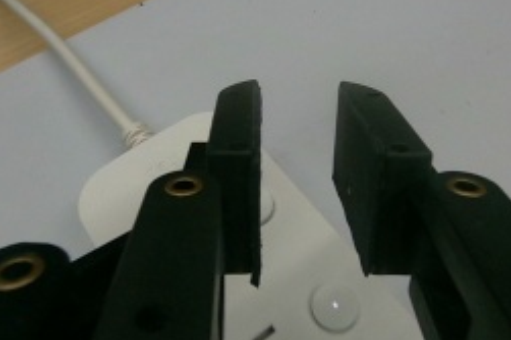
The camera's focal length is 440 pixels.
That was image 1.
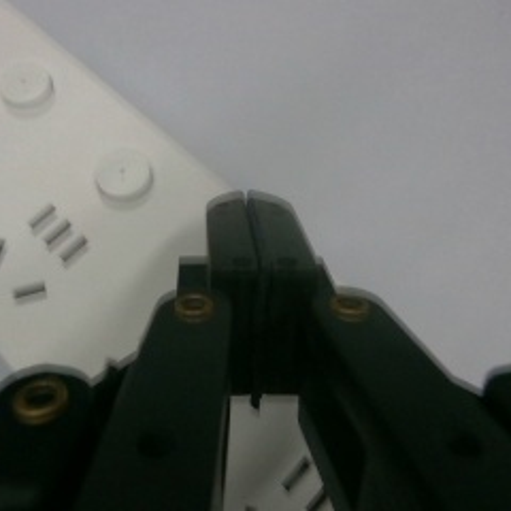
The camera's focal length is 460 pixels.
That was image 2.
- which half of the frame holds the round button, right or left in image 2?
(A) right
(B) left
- (B) left
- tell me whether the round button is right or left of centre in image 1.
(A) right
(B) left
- (A) right
